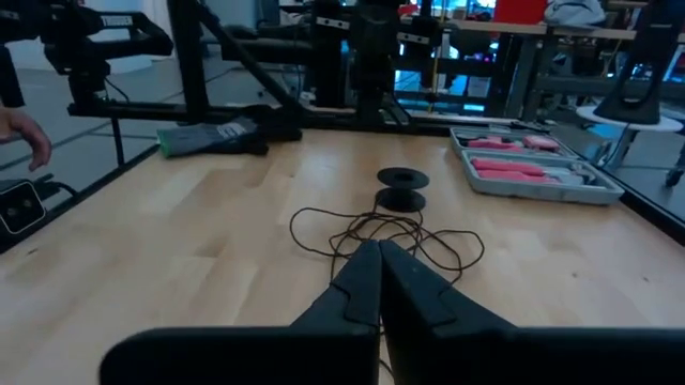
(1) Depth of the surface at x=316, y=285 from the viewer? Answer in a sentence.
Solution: The depth of the surface at x=316, y=285 is 315 millimeters.
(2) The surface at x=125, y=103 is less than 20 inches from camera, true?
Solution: no
